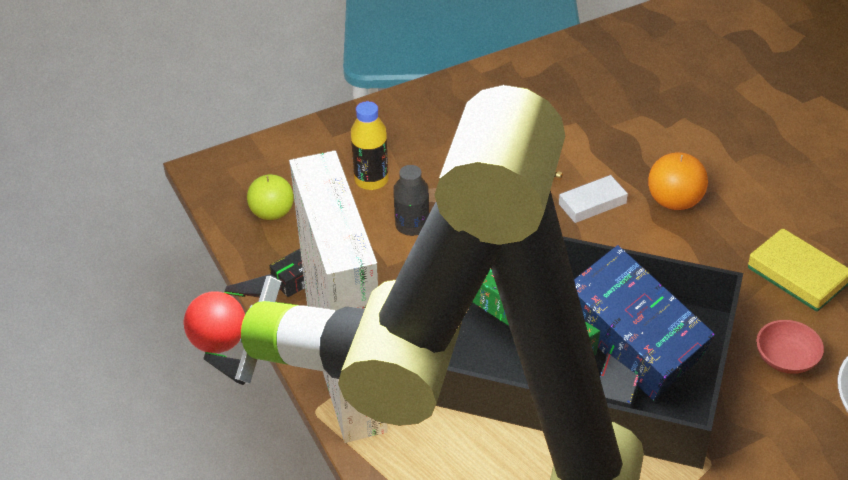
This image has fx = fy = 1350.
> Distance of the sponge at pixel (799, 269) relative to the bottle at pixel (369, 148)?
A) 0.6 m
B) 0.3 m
A
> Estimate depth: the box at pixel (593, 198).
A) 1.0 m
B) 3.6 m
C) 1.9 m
C
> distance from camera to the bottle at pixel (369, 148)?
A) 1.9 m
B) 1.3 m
A
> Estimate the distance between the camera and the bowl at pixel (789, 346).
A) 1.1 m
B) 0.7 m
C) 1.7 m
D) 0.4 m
C
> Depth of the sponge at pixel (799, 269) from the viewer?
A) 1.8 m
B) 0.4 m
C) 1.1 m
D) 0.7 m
A
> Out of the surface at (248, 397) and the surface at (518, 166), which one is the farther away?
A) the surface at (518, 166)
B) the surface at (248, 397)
B
